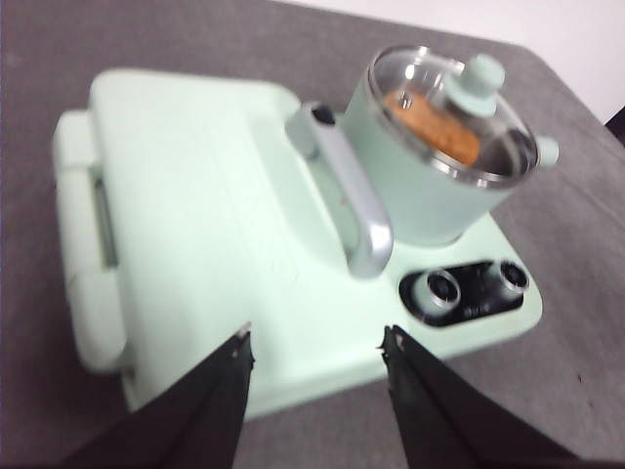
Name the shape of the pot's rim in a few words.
Round, like a circle.
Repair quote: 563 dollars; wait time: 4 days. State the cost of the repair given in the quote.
The repair is quoted at 563 dollars.
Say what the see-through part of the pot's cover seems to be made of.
It seems to be made of glass or clear plastic.
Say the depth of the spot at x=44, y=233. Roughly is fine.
Roughly 32 cm
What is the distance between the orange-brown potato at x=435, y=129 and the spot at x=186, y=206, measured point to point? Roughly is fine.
Roughly 20 cm
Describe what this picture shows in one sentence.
A pale green cooking appliance with a broad flat section, a handle, a covered pot and two dials sits on a dark surface, with black gripper fingers in front.
